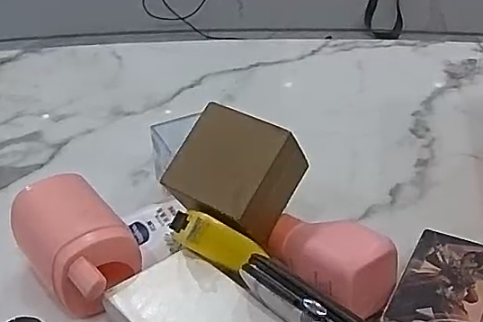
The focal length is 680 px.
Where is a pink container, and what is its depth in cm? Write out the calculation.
Pixel: (69, 239)
Endpoints: (36, 275), (109, 207)
Size in the image = √((109 − 36)² + (275 − 207)²) = 100 px
Actual size ≈ 5.5 cm
Depth = focal length × actual size / size in the image = 680 × 5.5 / 100 = 37.4 cm
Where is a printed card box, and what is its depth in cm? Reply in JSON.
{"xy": [447, 302], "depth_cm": 32.6}
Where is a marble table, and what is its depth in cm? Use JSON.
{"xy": [65, 109], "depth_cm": 59.8}
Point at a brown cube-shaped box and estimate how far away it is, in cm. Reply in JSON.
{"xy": [236, 167], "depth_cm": 36.7}
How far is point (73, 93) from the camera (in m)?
0.63
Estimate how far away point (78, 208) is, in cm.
37.3
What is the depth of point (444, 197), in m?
0.44
